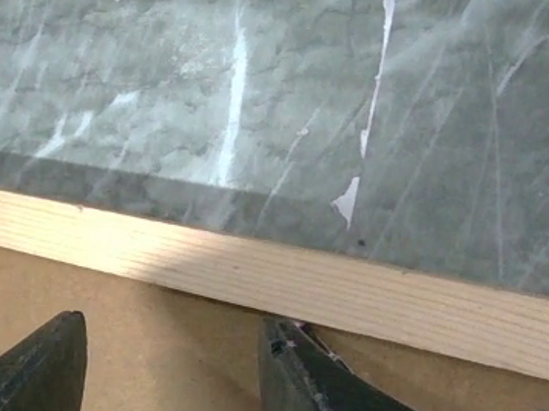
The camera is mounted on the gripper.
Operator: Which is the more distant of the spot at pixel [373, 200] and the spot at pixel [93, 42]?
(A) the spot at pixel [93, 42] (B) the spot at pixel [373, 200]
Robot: (A) the spot at pixel [93, 42]
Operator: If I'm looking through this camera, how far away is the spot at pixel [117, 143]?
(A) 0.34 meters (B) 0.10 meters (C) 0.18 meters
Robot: (C) 0.18 meters
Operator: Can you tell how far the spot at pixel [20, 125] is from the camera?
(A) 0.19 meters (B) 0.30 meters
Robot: (A) 0.19 meters
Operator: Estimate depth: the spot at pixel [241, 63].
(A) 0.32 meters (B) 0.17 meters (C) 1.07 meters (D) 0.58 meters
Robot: (B) 0.17 meters
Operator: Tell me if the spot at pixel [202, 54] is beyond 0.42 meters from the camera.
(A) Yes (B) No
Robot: (B) No
